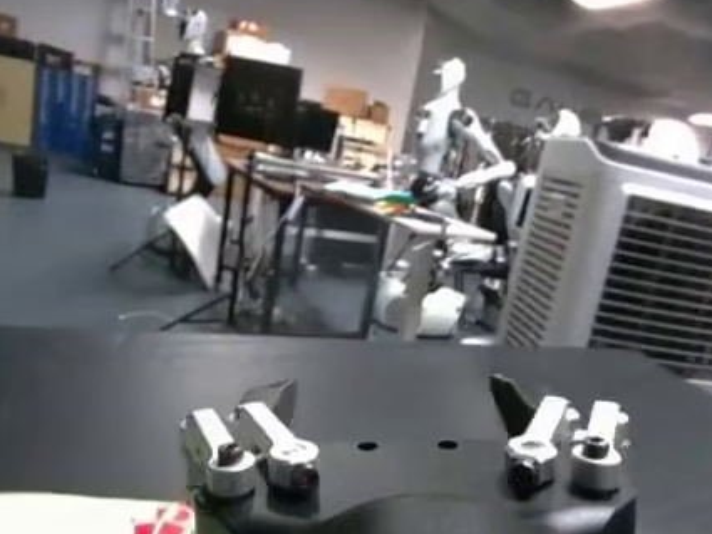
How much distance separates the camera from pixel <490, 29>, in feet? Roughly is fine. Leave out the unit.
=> 23
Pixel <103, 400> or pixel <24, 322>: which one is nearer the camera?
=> pixel <103, 400>
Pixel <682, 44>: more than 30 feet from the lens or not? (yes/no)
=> no
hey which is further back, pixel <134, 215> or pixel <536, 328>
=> pixel <134, 215>
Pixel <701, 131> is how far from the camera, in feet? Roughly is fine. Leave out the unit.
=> 21
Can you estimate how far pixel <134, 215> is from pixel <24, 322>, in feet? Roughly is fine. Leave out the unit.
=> 8
